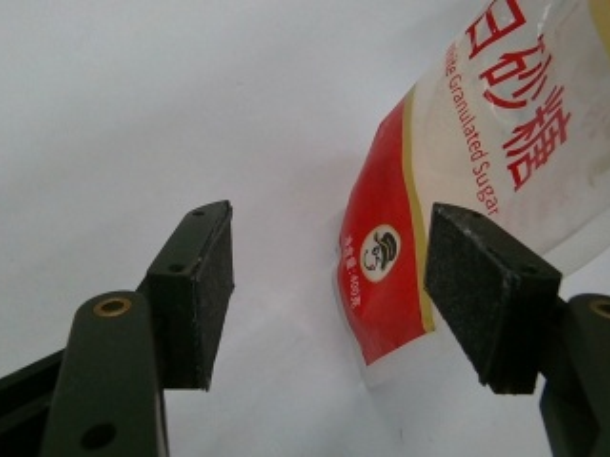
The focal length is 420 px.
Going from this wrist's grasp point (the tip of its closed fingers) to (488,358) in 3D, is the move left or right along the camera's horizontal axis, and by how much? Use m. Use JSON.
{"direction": "right", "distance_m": 0.028}

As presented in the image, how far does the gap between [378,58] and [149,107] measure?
0.532 feet

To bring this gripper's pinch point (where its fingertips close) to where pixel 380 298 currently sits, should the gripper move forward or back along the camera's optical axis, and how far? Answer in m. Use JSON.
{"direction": "forward", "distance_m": 0.039}

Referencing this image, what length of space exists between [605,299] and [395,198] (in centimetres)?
8.7

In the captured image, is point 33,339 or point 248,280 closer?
point 33,339

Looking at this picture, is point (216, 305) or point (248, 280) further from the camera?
point (248, 280)

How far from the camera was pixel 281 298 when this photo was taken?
18.2cm

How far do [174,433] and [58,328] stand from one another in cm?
5.9

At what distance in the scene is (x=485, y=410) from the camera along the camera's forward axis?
0.183 m

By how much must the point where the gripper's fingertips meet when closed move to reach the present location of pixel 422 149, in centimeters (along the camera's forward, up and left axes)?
(3.6, 3.0, -3.6)

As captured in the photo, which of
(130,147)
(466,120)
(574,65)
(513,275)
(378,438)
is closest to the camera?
(513,275)

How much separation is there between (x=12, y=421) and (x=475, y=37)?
157mm

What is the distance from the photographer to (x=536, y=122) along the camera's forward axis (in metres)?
0.110

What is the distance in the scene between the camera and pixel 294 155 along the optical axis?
22.4 centimetres

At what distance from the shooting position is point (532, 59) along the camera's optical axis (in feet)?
0.385

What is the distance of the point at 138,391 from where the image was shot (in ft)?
0.175

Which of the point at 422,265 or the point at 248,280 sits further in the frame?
the point at 248,280

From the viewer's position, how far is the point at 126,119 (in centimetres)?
20.7

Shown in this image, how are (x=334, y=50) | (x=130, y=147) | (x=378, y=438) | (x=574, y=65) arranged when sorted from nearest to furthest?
(x=574, y=65)
(x=378, y=438)
(x=130, y=147)
(x=334, y=50)

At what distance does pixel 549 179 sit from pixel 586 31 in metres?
0.034

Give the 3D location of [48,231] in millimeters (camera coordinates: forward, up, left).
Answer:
(169, -1, 108)

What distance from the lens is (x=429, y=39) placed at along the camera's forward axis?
1.045ft

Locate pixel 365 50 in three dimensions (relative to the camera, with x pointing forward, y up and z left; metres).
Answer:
(0.289, 0.124, -0.041)

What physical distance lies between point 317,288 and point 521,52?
0.118 m

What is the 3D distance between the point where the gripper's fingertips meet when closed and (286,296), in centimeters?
7.8

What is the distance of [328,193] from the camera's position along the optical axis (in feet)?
0.716

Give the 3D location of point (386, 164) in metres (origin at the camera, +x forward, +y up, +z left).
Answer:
(0.162, 0.025, -0.031)
